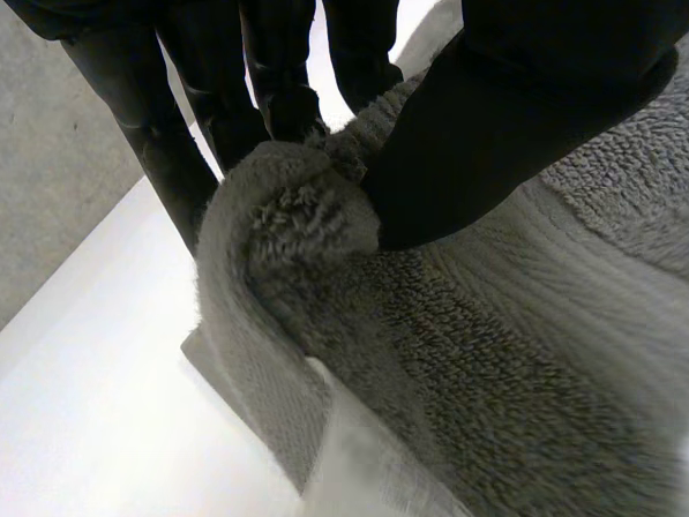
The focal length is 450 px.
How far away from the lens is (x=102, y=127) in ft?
1.95

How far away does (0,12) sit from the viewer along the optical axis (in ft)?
1.67

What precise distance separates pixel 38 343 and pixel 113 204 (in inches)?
8.39

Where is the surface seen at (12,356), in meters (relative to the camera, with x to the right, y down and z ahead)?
(-0.384, 0.113, 0.515)

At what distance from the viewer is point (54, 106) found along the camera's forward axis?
558 millimetres

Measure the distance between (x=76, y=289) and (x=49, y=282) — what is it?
0.327ft

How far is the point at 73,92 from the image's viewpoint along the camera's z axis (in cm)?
56.5

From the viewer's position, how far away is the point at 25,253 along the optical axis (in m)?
0.58

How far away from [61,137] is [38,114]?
3.4 cm

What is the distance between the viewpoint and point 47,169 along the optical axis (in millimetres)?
572

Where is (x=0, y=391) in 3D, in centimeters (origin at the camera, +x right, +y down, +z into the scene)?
(-36.6, 14.2, 47.4)

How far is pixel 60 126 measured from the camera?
0.57 meters

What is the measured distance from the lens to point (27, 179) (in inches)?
22.15

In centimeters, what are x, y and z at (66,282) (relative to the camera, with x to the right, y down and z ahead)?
(-34.7, 3.0, 56.0)

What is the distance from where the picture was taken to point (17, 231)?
572 millimetres
